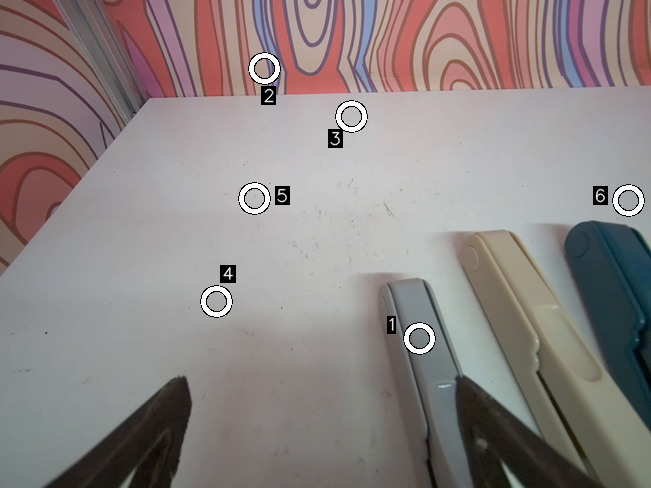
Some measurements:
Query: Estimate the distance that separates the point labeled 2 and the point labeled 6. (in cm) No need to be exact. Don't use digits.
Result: forty-two centimetres
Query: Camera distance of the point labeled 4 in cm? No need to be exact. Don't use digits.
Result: nineteen centimetres
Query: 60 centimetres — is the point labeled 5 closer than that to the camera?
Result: yes
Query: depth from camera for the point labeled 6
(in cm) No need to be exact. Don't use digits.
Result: twenty-four centimetres
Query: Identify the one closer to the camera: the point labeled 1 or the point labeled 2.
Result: the point labeled 1
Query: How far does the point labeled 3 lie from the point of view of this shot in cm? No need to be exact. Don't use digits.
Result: thirty-four centimetres
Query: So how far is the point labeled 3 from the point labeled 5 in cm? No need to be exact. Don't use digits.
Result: seventeen centimetres
